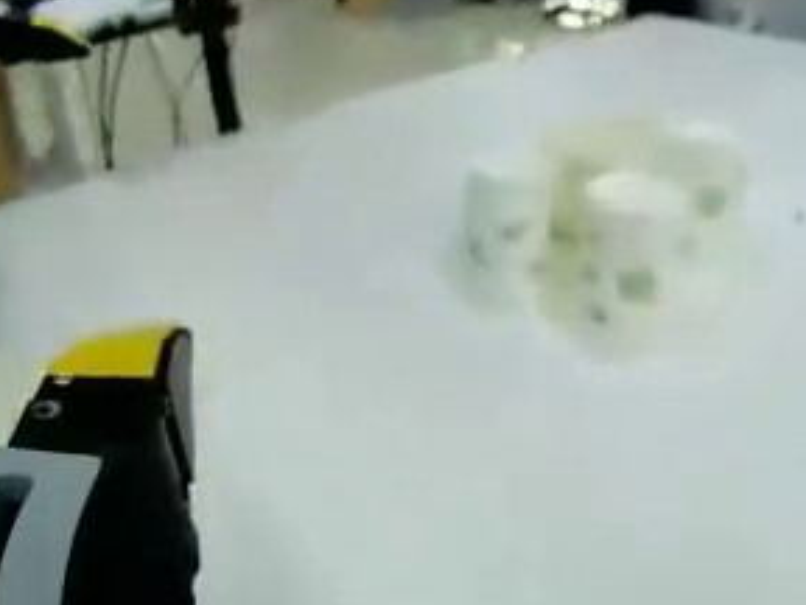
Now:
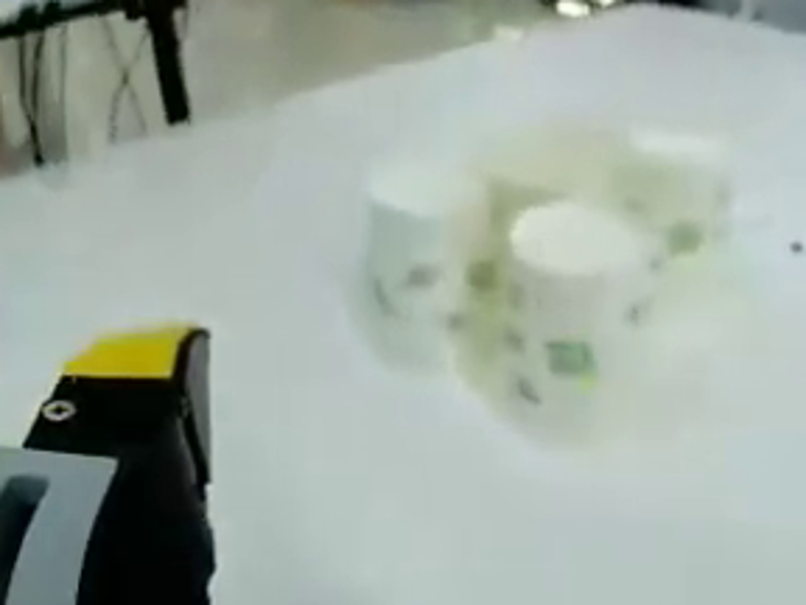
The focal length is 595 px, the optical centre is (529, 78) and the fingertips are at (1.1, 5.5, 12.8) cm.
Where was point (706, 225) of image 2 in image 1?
[722, 222]
